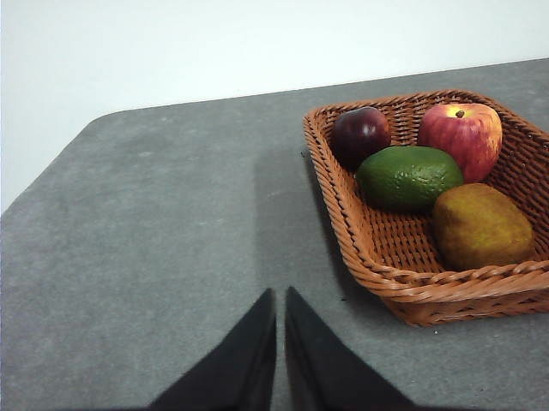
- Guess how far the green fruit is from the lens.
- 30.5 centimetres
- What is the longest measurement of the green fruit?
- 8.6 centimetres
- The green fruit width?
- 5.6 centimetres
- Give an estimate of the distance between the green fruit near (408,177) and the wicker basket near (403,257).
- 6.3 centimetres
